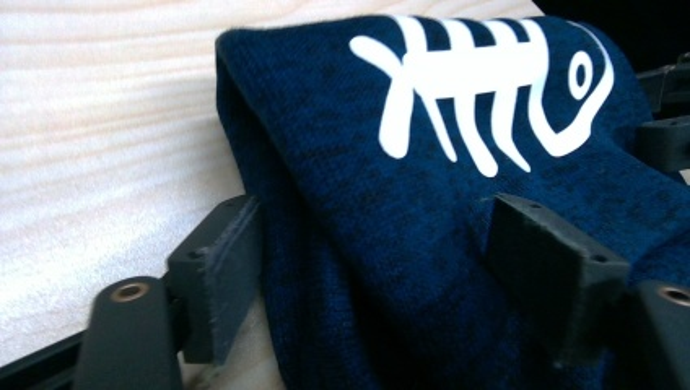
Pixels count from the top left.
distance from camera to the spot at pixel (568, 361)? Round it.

6 centimeters

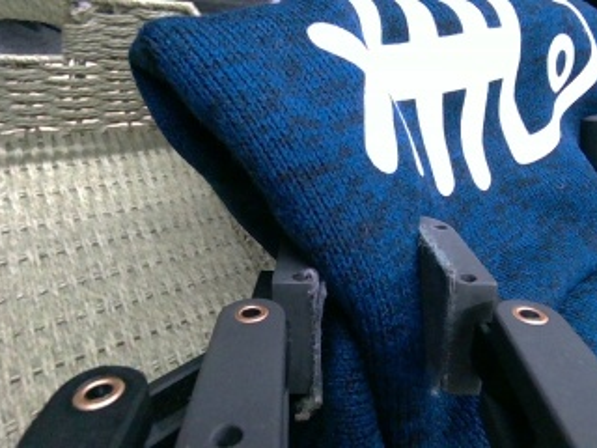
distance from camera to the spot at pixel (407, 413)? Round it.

8 centimeters

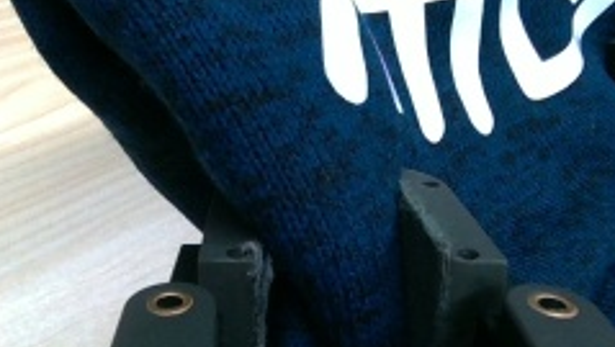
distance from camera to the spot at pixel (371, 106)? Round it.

10 centimeters

